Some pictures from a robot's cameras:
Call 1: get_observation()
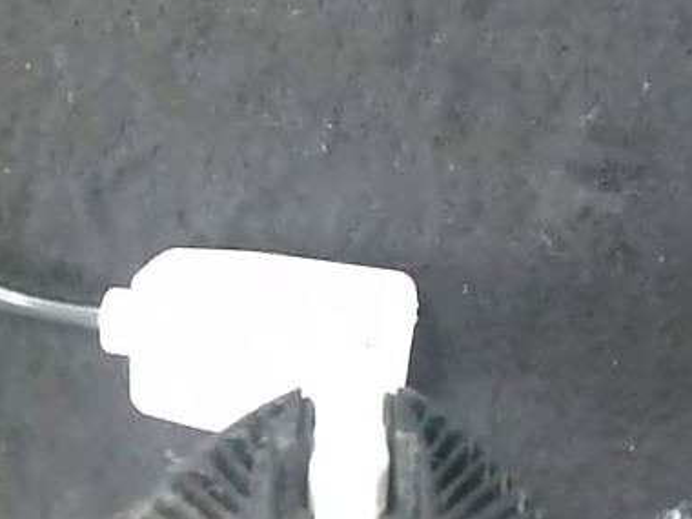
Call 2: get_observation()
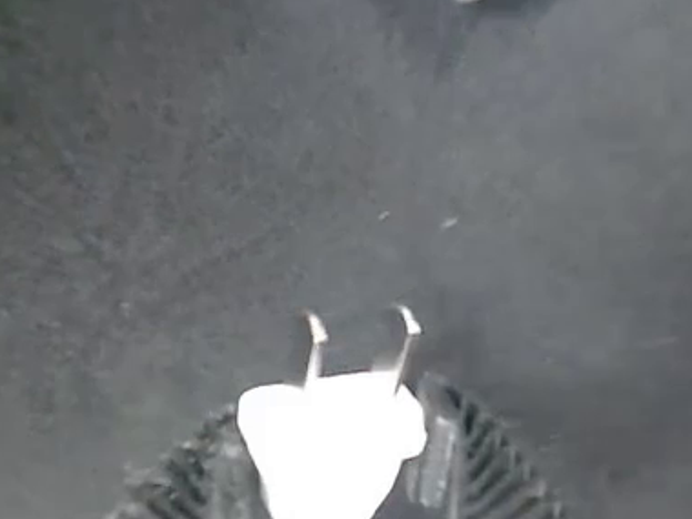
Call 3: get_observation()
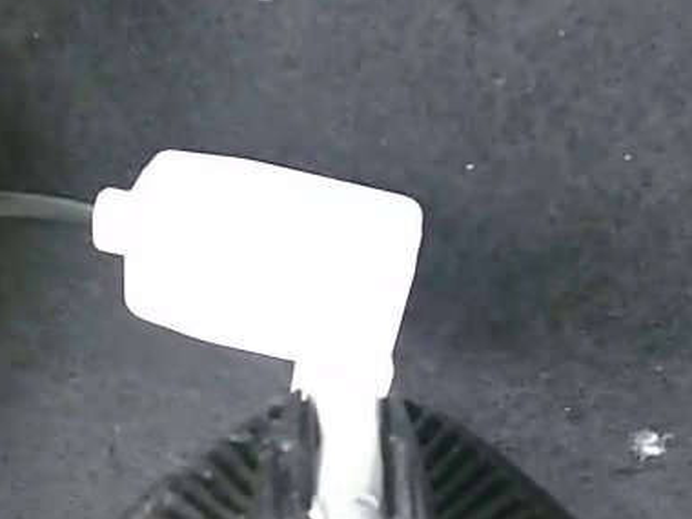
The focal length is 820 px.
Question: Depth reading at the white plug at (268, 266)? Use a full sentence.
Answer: Along the camera's viewing axis, the white plug at (268, 266) is 0.135 meters out.

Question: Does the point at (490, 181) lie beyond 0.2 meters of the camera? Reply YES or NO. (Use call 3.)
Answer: NO.

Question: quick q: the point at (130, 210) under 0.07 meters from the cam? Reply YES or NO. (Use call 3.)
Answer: NO.

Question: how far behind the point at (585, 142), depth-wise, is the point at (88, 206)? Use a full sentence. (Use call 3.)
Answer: From the viewpoint, the point at (88, 206) is farther than the point at (585, 142) by approximately 0.023 meters.

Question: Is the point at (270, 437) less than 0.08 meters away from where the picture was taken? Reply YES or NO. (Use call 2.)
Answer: NO.

